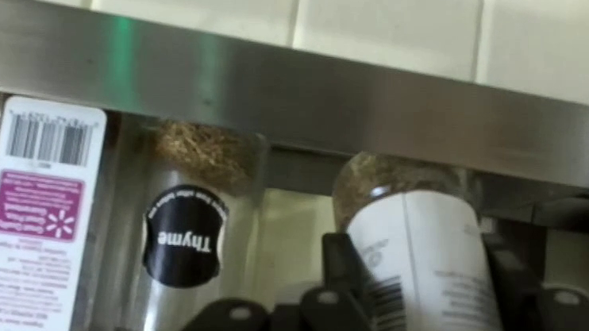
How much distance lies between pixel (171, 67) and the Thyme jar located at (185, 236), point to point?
5.3 centimetres.
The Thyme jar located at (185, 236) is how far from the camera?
17.6 centimetres.
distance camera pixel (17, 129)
17.5 centimetres.
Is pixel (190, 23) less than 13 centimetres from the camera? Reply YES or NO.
NO.
